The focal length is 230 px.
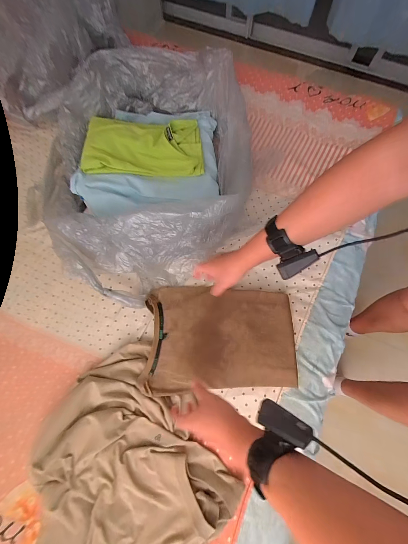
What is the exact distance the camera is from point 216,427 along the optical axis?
14.35 inches

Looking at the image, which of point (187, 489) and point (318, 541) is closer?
point (318, 541)

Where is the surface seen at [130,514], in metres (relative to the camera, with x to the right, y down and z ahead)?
(-0.155, 0.509, 0.495)

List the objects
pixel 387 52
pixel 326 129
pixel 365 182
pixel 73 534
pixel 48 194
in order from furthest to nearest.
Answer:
1. pixel 387 52
2. pixel 326 129
3. pixel 48 194
4. pixel 73 534
5. pixel 365 182

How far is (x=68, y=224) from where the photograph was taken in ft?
1.78

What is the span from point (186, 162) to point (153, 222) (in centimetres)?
23.8

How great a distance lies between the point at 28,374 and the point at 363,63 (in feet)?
6.90

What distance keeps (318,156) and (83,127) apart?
0.74 meters

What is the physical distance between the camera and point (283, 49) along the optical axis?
4.179ft

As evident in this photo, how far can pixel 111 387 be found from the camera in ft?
1.77

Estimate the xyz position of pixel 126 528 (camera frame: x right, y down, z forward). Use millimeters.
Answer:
(-161, 530, 488)

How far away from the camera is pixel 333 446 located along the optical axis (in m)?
1.02

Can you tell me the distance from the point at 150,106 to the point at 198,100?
0.526ft

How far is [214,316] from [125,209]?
362mm

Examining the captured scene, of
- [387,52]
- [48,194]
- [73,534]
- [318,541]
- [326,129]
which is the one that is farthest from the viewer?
[387,52]

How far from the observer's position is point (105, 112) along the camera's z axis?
688mm

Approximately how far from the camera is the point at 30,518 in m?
0.51

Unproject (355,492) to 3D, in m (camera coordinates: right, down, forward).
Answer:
(0.163, 0.238, 0.252)

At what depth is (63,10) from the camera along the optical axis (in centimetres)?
61.2

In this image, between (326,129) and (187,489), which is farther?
(326,129)

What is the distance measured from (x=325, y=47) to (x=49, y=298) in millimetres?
1782

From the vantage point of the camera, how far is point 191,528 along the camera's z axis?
1.544 ft

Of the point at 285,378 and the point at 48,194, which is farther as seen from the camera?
the point at 48,194
